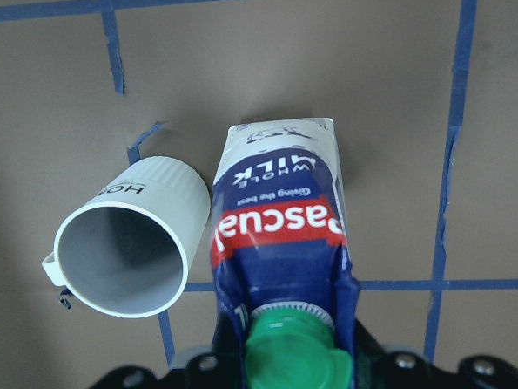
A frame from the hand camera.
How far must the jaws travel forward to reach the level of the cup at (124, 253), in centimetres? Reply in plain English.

The forward offset of the cup at (124, 253) from the gripper's fingertips along the tool axis is 15.1 cm.

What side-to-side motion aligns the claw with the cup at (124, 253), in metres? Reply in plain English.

Taken left-right from the claw, the cup at (124, 253) is located 0.114 m left.

